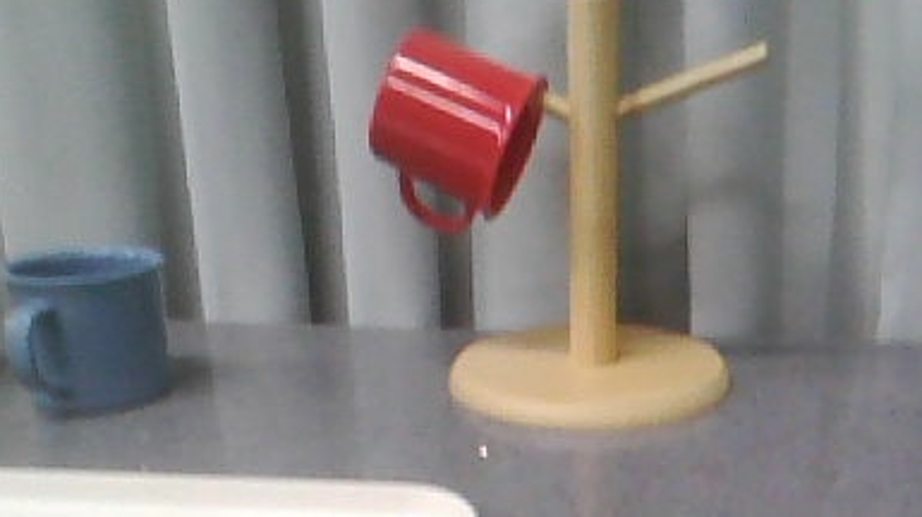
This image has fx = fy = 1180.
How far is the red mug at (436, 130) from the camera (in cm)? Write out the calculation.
Real span ≈ 8.1 cm
Edges: (376, 106), (522, 166)
Span in the image = √((522 - 376)² + (166 - 106)²) = 158 px
Distance from the camera = focal length · real span / span in the image = 1180 · 8.1 / 158 = 60.5 cm
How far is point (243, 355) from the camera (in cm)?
67.8
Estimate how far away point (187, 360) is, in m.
0.667
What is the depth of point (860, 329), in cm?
71.6
